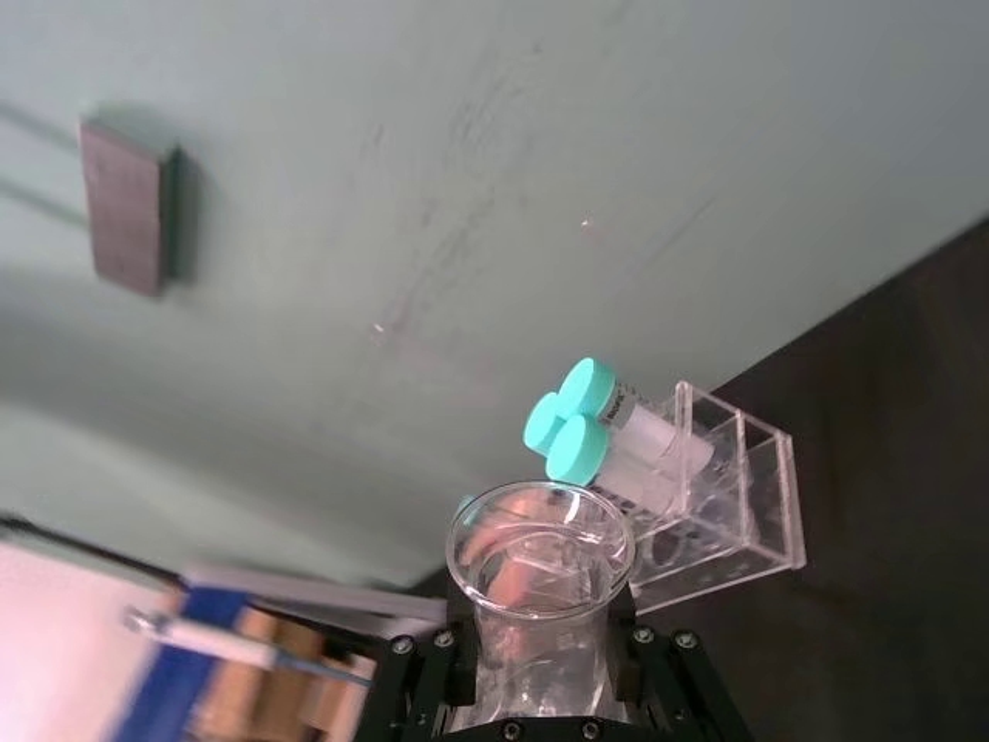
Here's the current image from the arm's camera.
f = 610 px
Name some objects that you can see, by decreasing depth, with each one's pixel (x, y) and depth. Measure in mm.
- wooden block: [325, 696]; 1734 mm
- wooden block: [277, 718]; 1696 mm
- wooden block: [129, 186]; 691 mm
- tube with teal cap: [544, 422]; 323 mm
- tube with teal cap: [592, 388]; 291 mm
- tube with teal cap: [581, 453]; 270 mm

